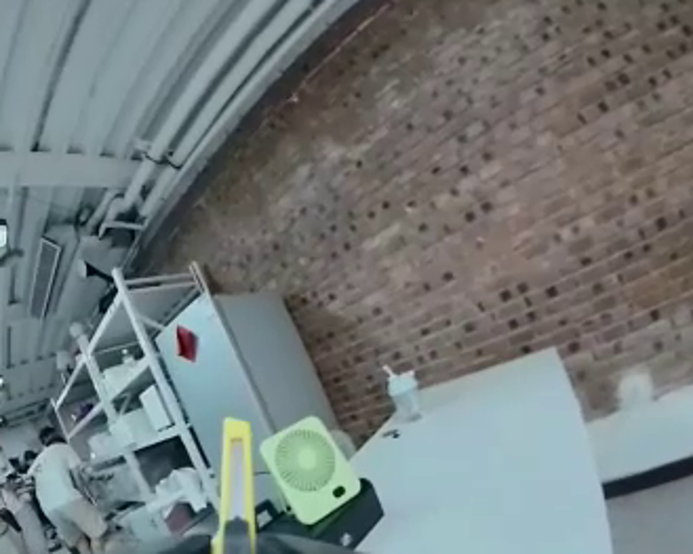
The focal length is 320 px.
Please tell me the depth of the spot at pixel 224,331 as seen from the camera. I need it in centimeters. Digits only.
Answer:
127.7
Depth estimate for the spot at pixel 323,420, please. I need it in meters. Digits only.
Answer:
1.553
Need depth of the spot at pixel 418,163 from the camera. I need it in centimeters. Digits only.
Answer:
156.2
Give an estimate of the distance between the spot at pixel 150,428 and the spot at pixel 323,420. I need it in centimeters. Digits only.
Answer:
121.7
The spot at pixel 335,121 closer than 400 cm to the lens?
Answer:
Yes.
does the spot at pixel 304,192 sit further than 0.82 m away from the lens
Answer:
Yes.
